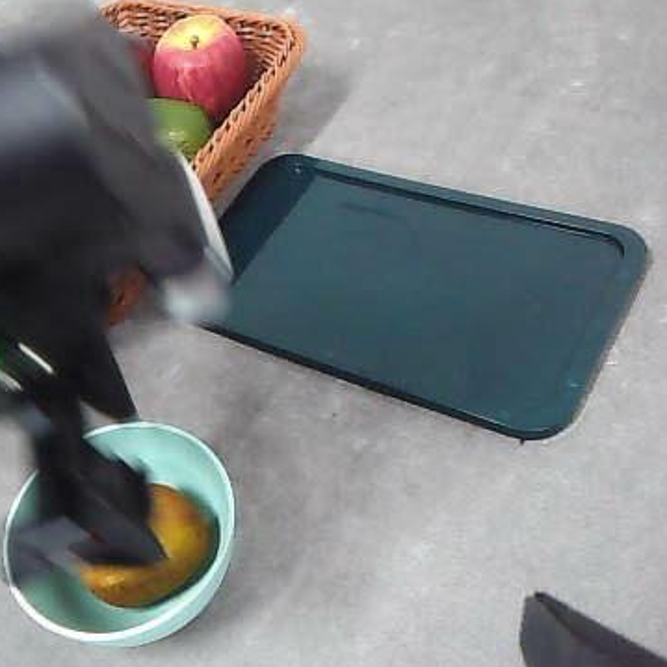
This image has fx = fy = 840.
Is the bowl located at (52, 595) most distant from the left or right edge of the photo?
Right
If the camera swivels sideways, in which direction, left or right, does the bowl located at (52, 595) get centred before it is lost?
Left
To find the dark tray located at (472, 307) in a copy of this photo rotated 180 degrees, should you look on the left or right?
Left
